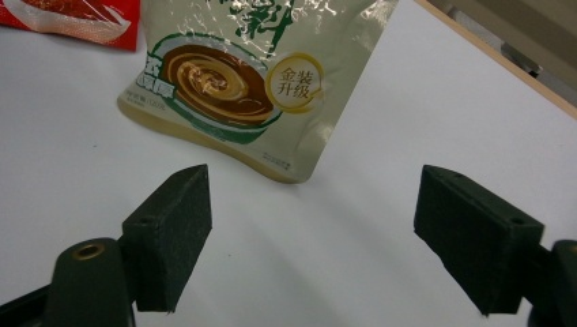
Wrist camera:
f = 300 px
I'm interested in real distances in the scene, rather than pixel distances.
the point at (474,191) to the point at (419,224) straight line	2.1 centimeters
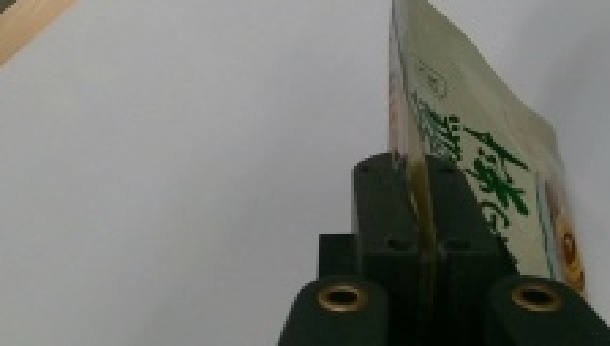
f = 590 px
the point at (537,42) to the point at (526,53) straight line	0.9 centimeters
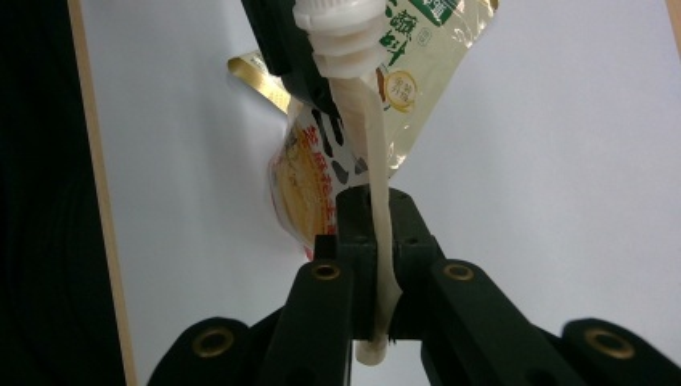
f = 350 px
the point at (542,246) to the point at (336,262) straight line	25.2 centimeters
